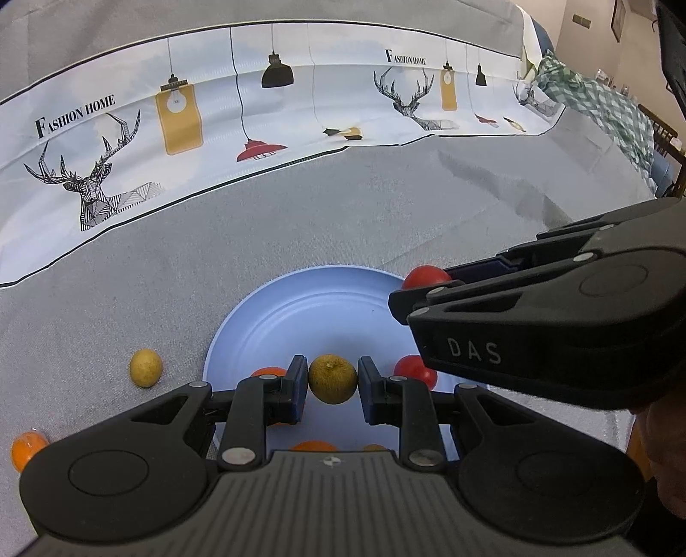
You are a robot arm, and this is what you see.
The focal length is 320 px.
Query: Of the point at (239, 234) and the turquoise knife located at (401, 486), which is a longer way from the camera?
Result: not in frame
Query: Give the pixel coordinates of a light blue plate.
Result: (300, 300)
